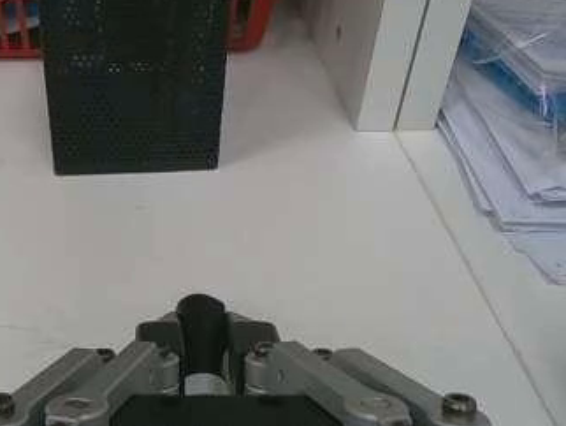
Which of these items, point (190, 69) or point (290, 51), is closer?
point (190, 69)

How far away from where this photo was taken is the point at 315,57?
0.387 metres

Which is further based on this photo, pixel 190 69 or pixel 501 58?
pixel 501 58

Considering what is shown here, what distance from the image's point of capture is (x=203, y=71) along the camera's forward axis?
0.881ft

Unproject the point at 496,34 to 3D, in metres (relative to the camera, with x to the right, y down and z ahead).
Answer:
(0.096, -0.082, 0.328)

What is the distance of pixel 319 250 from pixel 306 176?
0.045 meters

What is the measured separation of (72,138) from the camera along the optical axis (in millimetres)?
275

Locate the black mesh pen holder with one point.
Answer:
(134, 41)

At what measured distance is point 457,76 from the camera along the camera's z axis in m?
0.344

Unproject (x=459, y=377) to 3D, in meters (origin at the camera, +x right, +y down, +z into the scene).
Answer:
(0.056, 0.053, 0.238)

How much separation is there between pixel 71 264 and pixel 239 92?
14.3cm

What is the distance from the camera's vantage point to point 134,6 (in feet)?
0.801

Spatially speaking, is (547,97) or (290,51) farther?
(290,51)

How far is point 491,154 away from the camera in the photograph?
31.8 cm

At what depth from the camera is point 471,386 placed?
236 millimetres

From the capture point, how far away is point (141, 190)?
28.6 cm

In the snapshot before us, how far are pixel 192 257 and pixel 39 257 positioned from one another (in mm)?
58

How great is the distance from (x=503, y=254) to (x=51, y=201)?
181 mm
